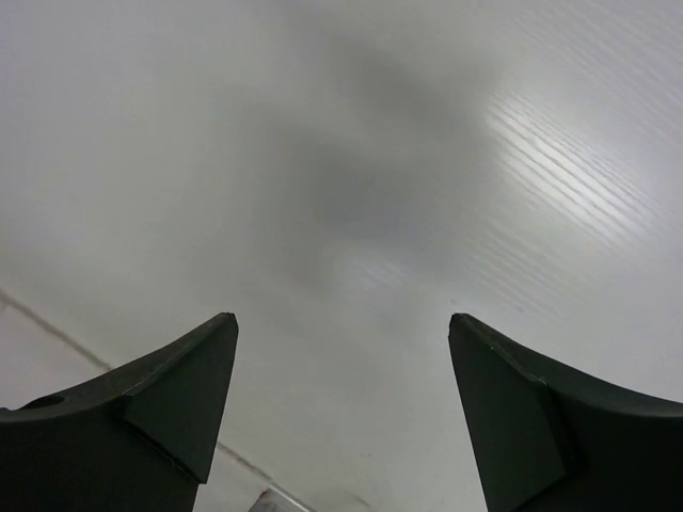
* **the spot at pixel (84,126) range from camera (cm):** 29.1
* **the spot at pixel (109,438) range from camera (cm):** 7.0
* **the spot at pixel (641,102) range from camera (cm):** 21.2
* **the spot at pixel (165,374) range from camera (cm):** 9.1
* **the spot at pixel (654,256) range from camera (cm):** 23.5
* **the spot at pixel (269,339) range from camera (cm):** 31.5
